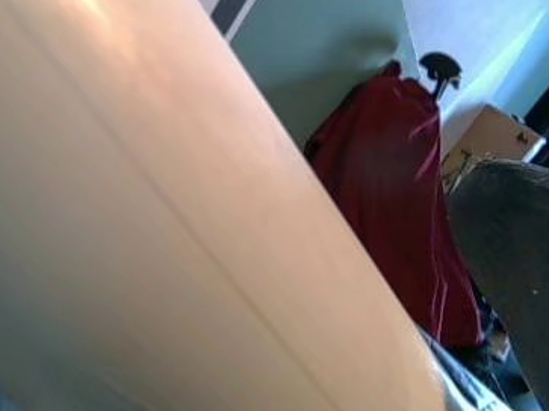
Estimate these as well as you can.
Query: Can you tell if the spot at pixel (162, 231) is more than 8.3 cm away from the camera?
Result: no
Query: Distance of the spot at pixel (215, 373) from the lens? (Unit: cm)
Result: 5.7
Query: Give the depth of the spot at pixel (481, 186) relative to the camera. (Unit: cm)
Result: 9.6
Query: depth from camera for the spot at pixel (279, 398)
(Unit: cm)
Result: 5.9
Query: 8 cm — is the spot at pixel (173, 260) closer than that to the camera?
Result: yes
